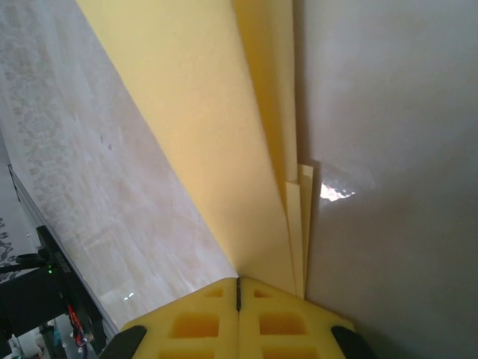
planar fingertip move to the paper plane at pixel (218, 134) ... Left 0.6 centimetres, up 5.1 centimetres.
sensor-to-paper plane at pixel (218, 134) distance ... 7.3 centimetres.
